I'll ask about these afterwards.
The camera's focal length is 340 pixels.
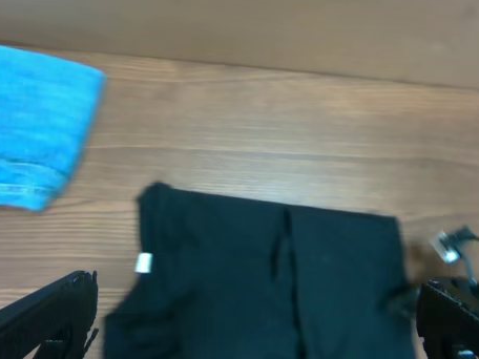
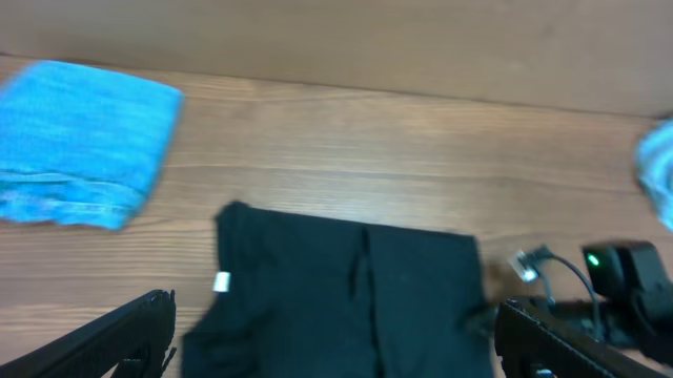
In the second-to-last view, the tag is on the left.
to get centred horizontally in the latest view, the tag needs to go right.
